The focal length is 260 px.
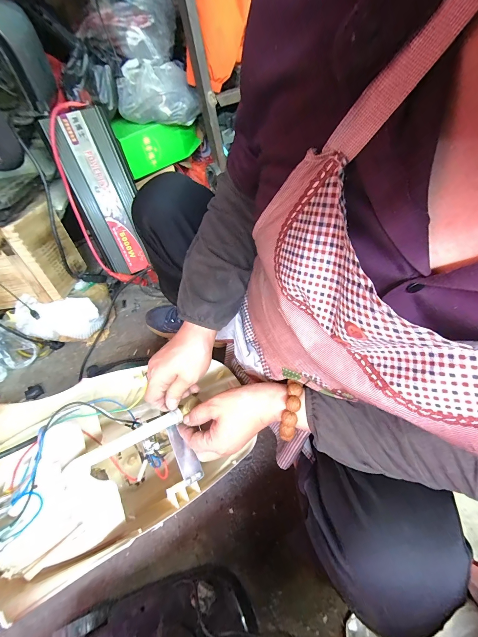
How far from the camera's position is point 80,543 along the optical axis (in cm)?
33.5

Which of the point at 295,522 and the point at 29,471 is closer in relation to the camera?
the point at 29,471

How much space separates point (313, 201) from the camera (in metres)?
0.192

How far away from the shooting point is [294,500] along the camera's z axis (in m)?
0.636

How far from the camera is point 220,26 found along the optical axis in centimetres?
71.3

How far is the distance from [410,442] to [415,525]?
0.069 metres

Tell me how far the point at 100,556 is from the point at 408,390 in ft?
1.276

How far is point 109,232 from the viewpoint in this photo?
2.601ft

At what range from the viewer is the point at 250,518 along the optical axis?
62.9 cm

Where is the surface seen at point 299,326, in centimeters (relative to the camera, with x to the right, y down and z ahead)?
(5.7, 0.8, 24.8)

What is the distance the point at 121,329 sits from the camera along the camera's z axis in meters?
0.869

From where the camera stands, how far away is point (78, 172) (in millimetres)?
724

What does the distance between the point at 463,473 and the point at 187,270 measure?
38.1 centimetres

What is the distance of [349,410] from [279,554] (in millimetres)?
532

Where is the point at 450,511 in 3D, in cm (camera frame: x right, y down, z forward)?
(20.3, 18.6, 25.4)

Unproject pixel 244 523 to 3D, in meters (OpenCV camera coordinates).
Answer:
(0.012, 0.485, 0.624)

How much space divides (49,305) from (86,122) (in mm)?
510

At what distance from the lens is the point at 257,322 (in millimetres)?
351

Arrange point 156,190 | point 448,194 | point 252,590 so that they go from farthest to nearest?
point 252,590 > point 156,190 > point 448,194

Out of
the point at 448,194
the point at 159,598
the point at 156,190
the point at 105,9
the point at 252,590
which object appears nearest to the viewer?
the point at 448,194

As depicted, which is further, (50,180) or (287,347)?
(50,180)

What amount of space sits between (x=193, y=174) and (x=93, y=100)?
1.322 ft

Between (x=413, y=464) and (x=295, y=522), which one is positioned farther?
(x=295, y=522)
